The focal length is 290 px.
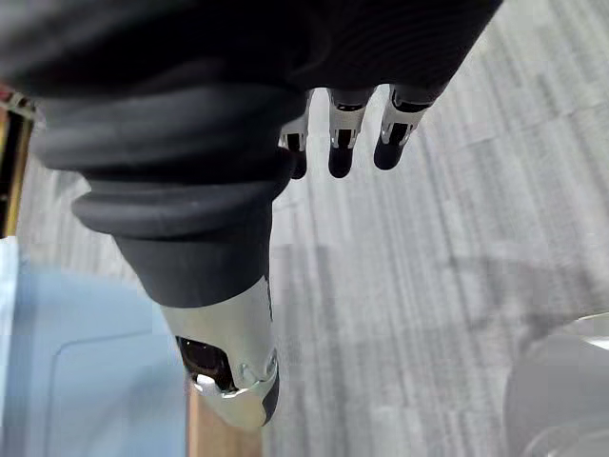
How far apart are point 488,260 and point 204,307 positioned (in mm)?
570

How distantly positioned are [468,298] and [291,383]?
42.0cm

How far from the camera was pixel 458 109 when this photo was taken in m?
0.58

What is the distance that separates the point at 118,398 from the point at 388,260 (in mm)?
530

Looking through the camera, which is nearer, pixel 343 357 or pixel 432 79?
pixel 432 79

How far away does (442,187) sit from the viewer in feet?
1.88

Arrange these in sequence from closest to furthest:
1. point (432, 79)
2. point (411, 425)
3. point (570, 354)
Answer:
1. point (432, 79)
2. point (570, 354)
3. point (411, 425)

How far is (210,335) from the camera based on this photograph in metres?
0.07

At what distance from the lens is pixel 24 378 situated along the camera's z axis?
1.131 ft

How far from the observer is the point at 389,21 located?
0.05m

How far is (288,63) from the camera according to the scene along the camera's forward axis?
4.8 centimetres

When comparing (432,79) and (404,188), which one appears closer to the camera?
(432,79)

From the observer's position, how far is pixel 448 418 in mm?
493

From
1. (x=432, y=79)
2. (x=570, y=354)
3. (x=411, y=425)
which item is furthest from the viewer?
(x=411, y=425)

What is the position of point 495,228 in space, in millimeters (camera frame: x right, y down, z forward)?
(350, -17, 513)

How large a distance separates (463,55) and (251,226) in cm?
7.1

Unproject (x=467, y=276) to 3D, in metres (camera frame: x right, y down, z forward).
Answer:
(0.306, 0.070, 0.521)

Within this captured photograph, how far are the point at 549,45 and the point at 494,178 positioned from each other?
0.863 ft

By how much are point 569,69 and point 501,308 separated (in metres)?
0.43

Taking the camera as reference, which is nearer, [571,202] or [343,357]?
[571,202]

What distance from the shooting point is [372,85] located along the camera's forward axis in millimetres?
69

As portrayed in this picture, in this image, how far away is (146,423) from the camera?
47.2cm

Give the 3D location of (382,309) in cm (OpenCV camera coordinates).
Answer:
(17.3, 14.7, 59.1)
